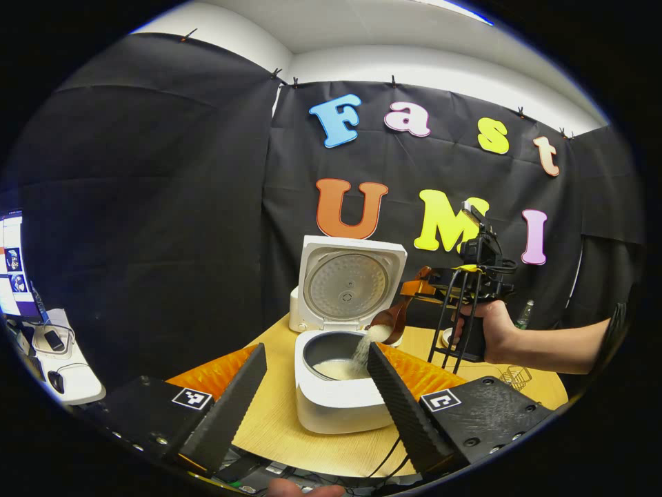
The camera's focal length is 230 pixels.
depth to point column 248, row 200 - 82.9 cm
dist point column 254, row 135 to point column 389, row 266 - 79.9 cm
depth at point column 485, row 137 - 72.0 cm
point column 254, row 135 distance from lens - 77.4 cm
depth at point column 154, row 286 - 51.9 cm
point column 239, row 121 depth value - 68.5 cm
